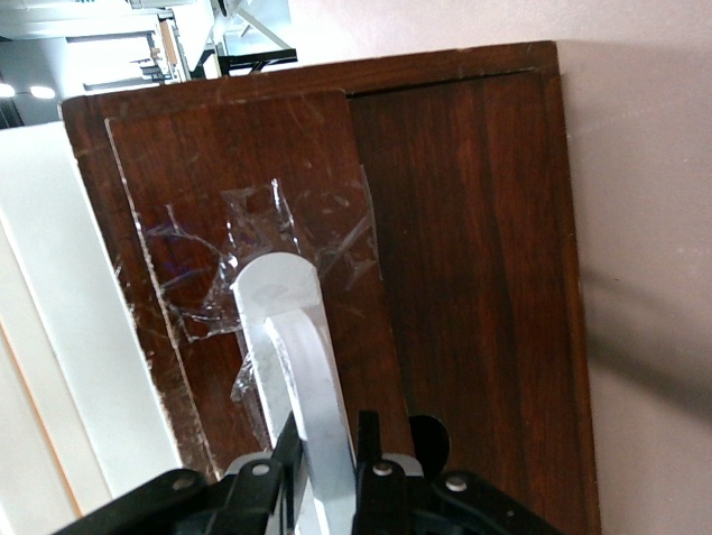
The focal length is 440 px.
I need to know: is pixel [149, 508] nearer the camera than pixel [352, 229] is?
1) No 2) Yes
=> 2
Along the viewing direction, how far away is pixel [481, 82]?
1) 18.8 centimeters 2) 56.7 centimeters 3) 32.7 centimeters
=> 1
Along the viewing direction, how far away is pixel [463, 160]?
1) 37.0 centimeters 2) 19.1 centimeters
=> 2
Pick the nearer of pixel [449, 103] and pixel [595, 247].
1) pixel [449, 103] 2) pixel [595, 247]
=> 1
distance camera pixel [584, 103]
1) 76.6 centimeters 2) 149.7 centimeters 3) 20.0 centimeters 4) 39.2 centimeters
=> 3
